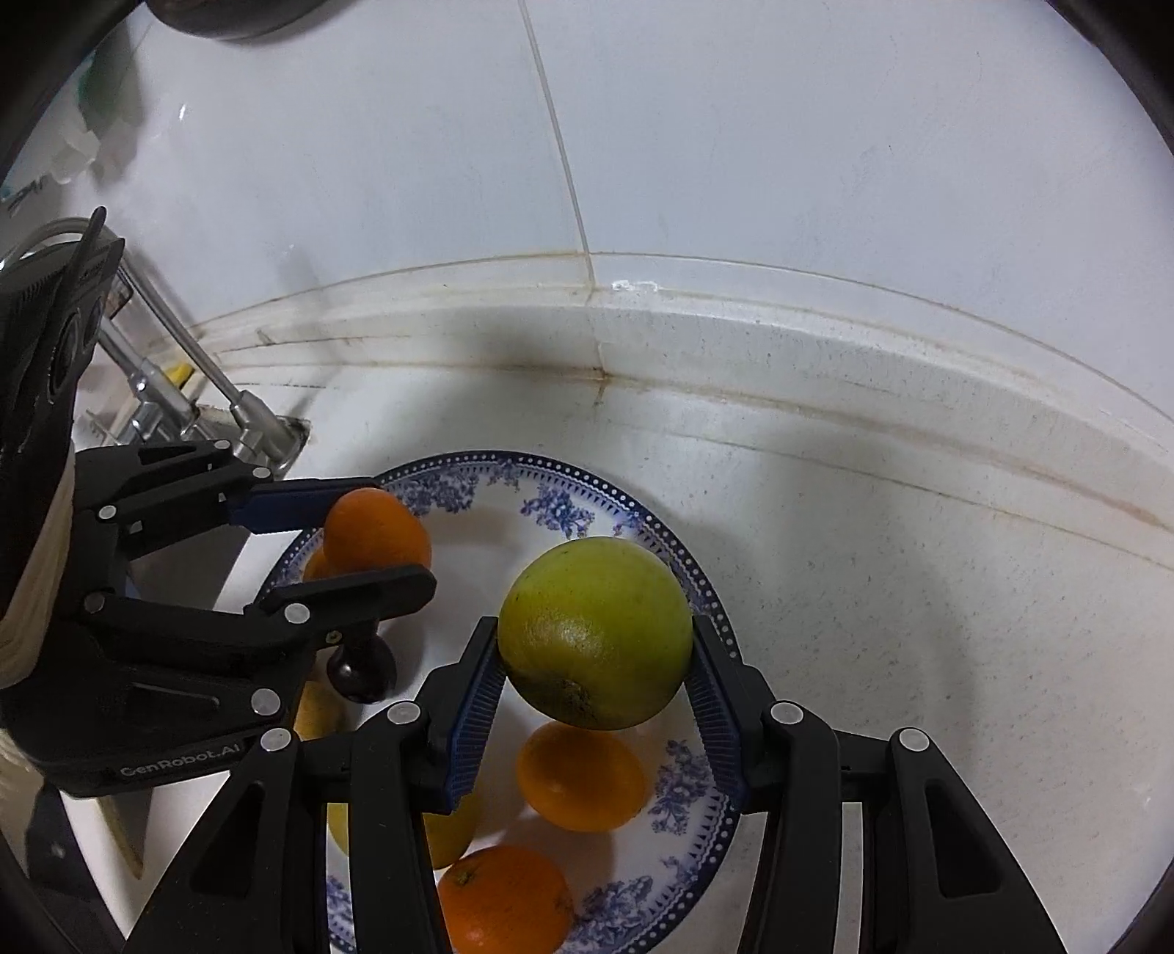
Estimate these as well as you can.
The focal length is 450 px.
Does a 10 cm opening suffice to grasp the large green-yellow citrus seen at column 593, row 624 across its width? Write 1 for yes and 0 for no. 1
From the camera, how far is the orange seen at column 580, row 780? 10.4 cm
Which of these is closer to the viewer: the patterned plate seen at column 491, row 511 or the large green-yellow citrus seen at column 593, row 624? the large green-yellow citrus
